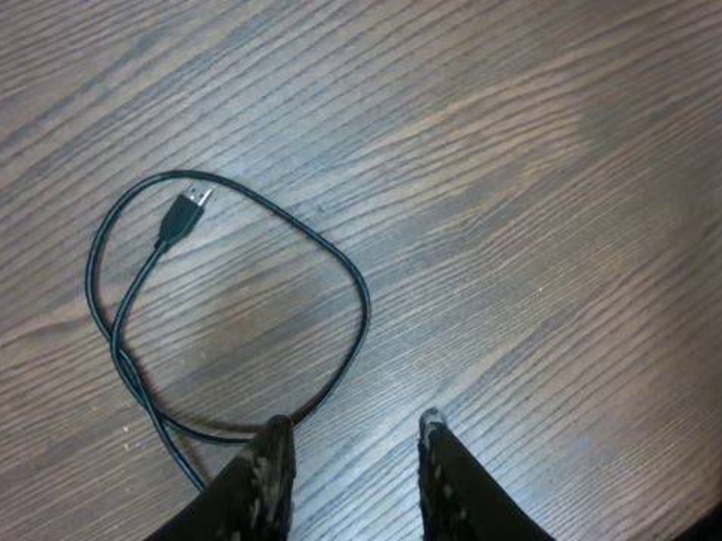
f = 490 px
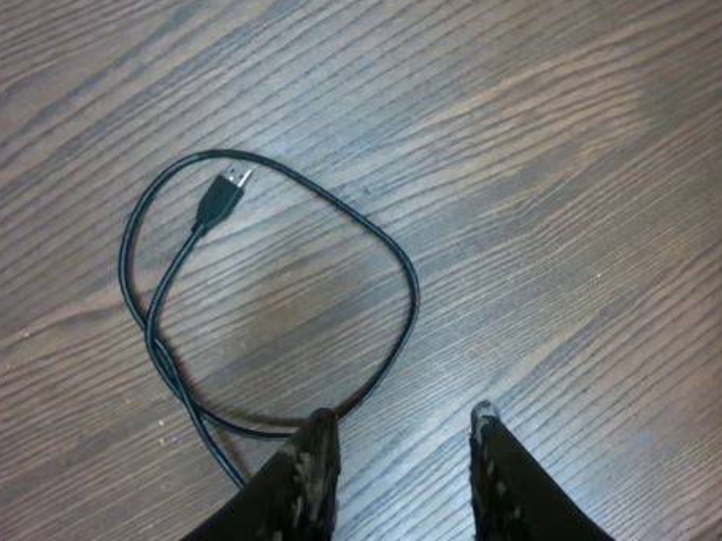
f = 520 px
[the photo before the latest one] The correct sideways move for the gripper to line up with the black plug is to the left.
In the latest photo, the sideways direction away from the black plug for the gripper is right.
